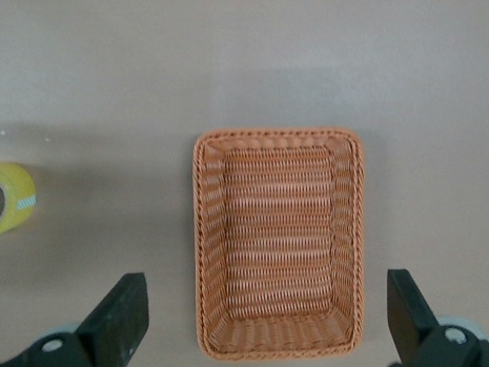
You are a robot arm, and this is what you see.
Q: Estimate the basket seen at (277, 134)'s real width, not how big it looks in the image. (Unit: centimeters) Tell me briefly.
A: The span of the basket seen at (277, 134) from edge to edge is 24 cm.
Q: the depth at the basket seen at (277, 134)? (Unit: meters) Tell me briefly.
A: The camera sees the basket seen at (277, 134) at a depth of 0.60 m.
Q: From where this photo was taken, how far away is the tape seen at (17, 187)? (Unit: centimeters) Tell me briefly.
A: In camera coordinates, the tape seen at (17, 187) has a depth of 59 cm.
